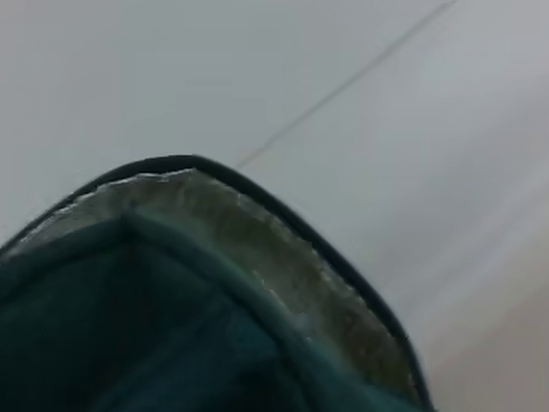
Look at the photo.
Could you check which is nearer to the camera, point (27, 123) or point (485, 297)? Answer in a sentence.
Comparing how far point (27, 123) and point (485, 297) are from the camera, the nearer is point (27, 123).
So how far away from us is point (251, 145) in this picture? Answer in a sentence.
The range from the camera to point (251, 145) is 66.3 centimeters.
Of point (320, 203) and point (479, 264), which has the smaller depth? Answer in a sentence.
Of point (320, 203) and point (479, 264), the camera is closer to point (320, 203).
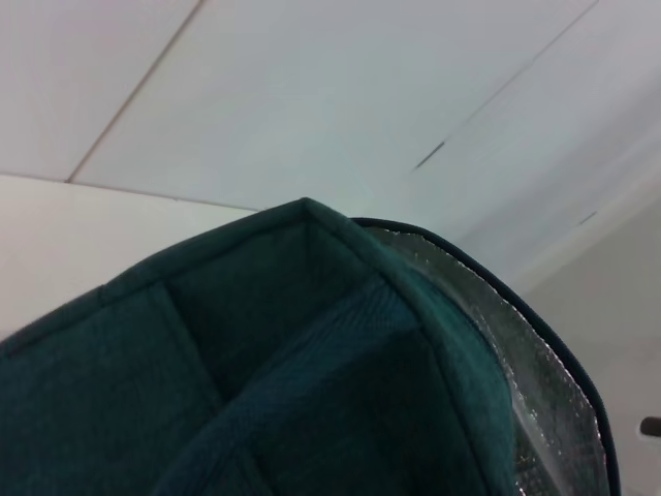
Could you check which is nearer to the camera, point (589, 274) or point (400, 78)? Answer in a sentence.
Comparing how far point (589, 274) and point (400, 78) are from the camera, the nearer is point (400, 78).
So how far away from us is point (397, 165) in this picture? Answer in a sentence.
The range from the camera to point (397, 165) is 66.3 centimeters.
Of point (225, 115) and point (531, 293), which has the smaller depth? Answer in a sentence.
Of point (225, 115) and point (531, 293), the camera is closer to point (225, 115).
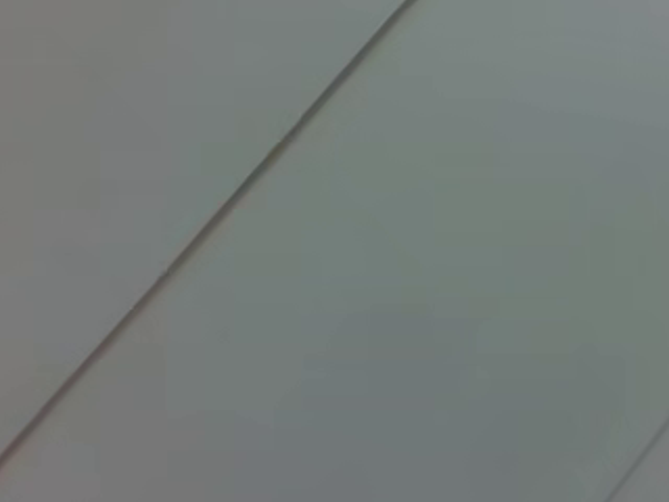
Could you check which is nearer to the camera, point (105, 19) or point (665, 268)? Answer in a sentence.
Comparing how far point (105, 19) and point (665, 268) are from the camera, the nearer is point (105, 19).
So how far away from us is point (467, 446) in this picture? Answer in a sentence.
The range from the camera to point (467, 446) is 61.8 centimeters.
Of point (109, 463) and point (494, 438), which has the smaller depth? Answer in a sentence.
Of point (109, 463) and point (494, 438), the camera is closer to point (109, 463).
